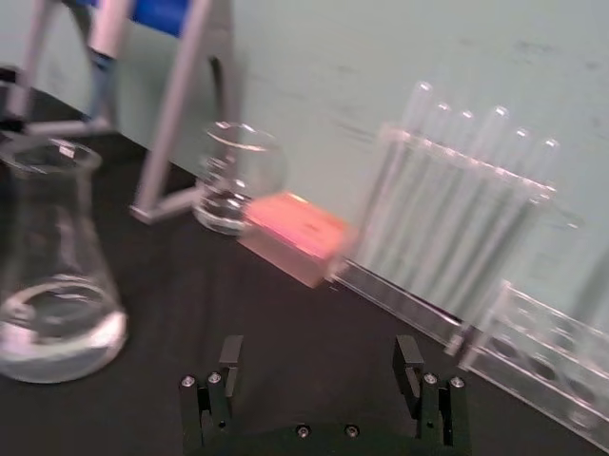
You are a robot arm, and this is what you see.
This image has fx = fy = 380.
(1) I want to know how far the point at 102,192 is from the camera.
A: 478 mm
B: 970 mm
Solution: A
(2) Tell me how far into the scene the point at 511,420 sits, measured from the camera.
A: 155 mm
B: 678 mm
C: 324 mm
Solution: C
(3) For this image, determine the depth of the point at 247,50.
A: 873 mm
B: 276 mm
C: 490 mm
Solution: C
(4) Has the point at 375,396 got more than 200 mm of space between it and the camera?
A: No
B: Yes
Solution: B
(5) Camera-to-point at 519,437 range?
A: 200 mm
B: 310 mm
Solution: B
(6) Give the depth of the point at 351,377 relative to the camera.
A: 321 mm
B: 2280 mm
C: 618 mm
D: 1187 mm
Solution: A
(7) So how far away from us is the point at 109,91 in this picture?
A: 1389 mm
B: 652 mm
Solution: B
